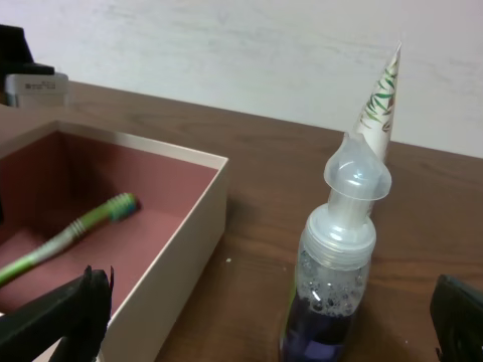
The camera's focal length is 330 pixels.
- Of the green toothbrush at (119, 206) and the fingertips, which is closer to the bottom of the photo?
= the fingertips
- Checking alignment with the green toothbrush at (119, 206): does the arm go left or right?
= left
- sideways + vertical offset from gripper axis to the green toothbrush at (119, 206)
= left by 16.3cm; down by 10.0cm
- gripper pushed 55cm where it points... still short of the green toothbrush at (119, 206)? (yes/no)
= no
